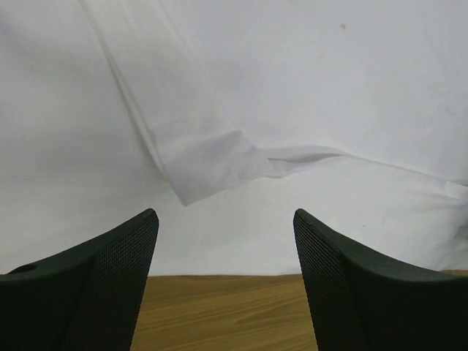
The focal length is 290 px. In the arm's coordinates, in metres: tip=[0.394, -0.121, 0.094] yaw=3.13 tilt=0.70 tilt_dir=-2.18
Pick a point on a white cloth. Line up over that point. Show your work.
White cloth: at (104, 85)
Spot straight below the gripper: (184, 177)
Offset right in the picture ≈ -0.046 m
Offset up in the picture ≈ 0.065 m
Picture right, in the arm's axes = (cos(yaw), sin(yaw)) = (cos(3.13), sin(3.13)) = (-1.000, 0.012)
Picture up, in the arm's axes = (-sin(yaw), cos(yaw)) = (-0.012, -1.000)
Move = offset right * picture right + offset up * picture up = -0.046 * (-1.000, 0.012) + 0.065 * (-0.012, -1.000) = (0.045, -0.066) m
Target = tip + move = (0.394, -0.121) + (0.045, -0.066) = (0.439, -0.187) m
Length of the move = sqrt(0.045^2 + (-0.066)^2) = 0.080 m
Lined up already (within 0.02 m)? 0.080 >= 0.02, so no
